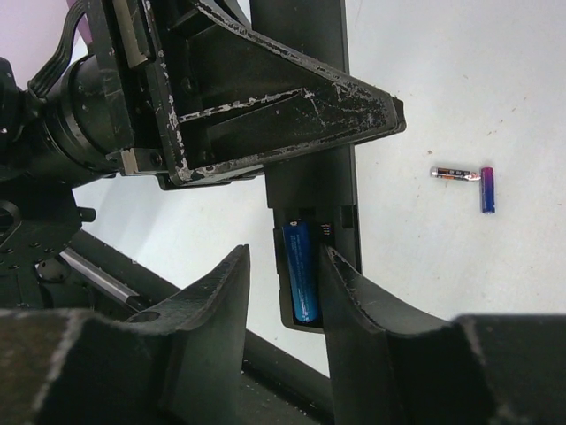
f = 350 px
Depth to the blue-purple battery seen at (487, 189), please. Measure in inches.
Its depth is about 12.5 inches.
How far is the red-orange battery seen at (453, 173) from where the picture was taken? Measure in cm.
About 33.0 centimeters from the camera.
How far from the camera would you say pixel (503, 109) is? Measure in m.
Close to 0.332 meters.
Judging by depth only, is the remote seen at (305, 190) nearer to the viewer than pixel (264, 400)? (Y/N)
Y
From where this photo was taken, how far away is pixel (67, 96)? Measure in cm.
Roughly 16.3 centimeters.
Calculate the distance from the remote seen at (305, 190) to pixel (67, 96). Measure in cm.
~12.3 centimeters
